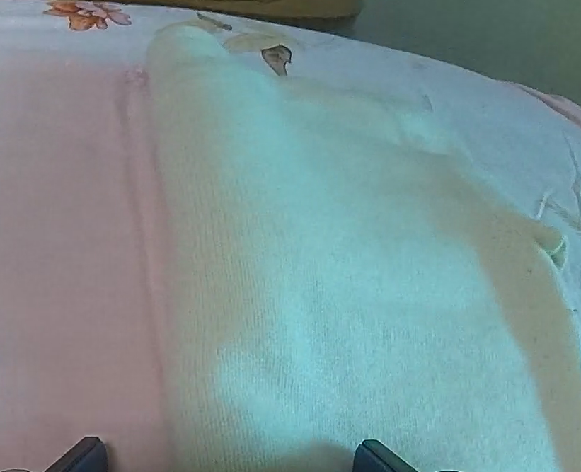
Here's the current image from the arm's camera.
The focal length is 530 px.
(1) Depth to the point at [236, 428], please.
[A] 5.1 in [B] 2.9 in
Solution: A
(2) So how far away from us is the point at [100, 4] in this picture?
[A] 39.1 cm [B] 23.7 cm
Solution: A
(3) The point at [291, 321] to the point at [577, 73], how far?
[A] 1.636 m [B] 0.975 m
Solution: A
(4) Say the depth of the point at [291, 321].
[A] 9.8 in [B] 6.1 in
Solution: B
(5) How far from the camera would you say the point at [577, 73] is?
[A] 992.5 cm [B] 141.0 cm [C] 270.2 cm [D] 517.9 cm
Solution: B
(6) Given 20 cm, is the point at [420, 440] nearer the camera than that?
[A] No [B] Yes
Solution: B
